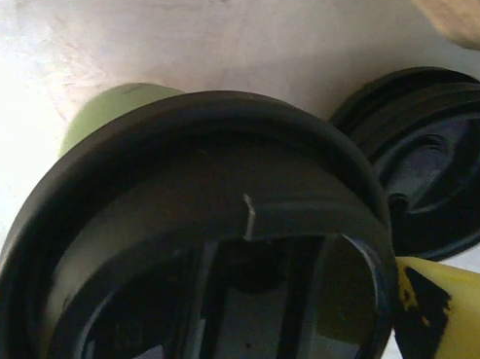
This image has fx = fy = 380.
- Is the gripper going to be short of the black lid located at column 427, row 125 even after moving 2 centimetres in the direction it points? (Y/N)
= Y
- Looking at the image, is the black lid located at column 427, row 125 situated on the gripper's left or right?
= right
